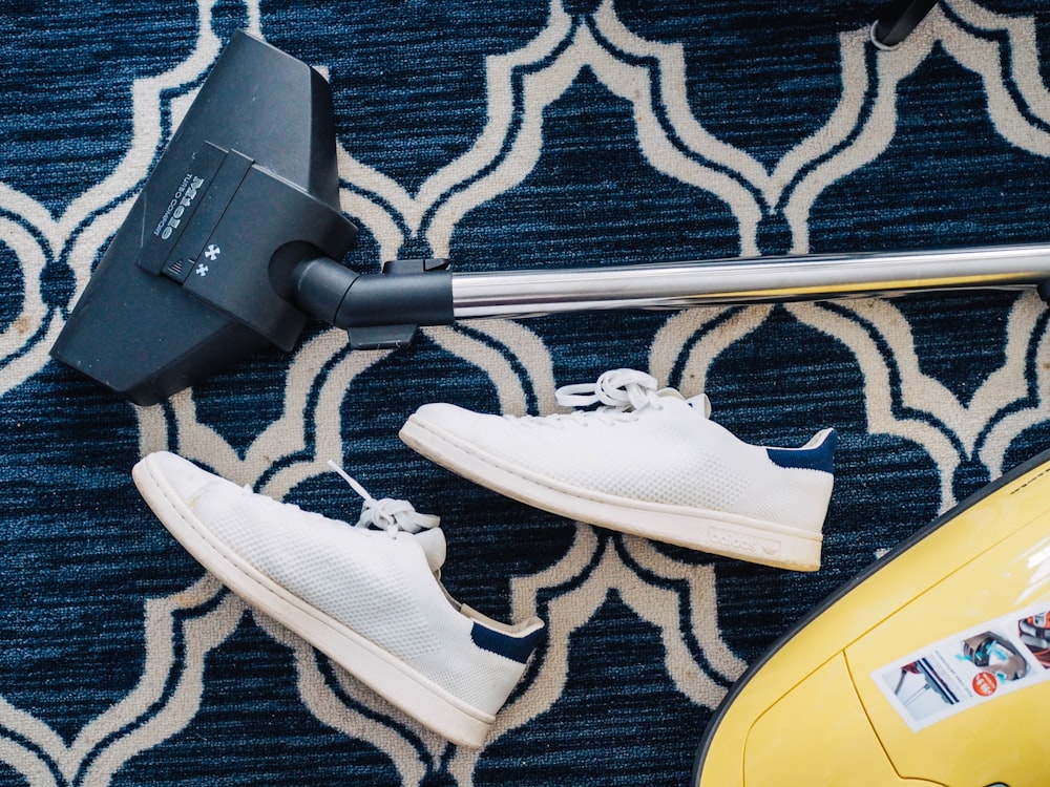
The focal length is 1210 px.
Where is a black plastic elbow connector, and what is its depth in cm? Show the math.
Position in the image: (376, 299)
Opposite edges: (294, 295), (452, 303)
Size in pixels = √((452 - 294)² + (303 - 295)²) = 158 px
True size ≈ 10.4 cm
Depth = focal length × true size / size in pixels = 1210 × 10.4 / 158 = 79.6 cm
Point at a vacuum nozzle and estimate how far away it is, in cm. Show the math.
Position in the image: (217, 231)
Opposite edges: (123, 391), (312, 70)
Size in pixels = √((312 - 123)² + (391 - 70)²) = 373 px
True size ≈ 25.1 cm
Depth = focal length × true size / size in pixels = 1210 × 25.1 / 373 = 81.4 cm
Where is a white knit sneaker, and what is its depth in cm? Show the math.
Position in the image: (643, 470)
Opposite edges: (410, 420), (825, 508)
Size in pixels = √((825 - 410)² + (508 - 420)²) = 424 px
True size ≈ 28.5 cm
Depth = focal length × true size / size in pixels = 1210 × 28.5 / 424 = 81.3 cm
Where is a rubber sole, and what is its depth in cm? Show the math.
Position in the image: (620, 509)
Opposite edges: (402, 440), (818, 562)
Size in pixels = √((818 - 402)² + (562 - 440)²) = 434 px
True size ≈ 29.0 cm
Depth = focal length × true size / size in pixels = 1210 × 29.0 / 434 = 80.9 cm
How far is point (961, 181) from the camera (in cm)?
87.4
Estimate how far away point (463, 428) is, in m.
0.811
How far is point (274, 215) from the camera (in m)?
0.801
